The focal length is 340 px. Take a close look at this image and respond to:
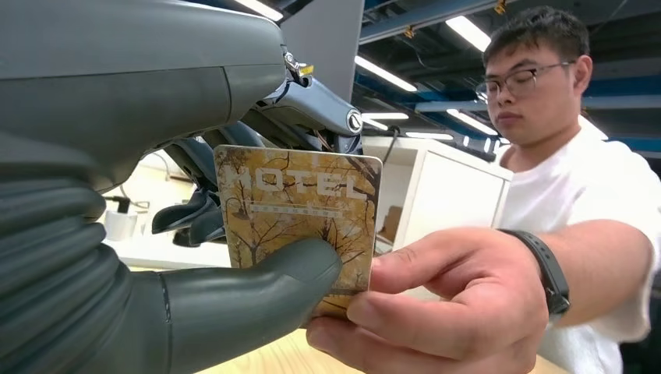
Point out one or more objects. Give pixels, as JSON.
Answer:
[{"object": "brown room key card", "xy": [300, 206]}]

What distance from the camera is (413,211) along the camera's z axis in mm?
440
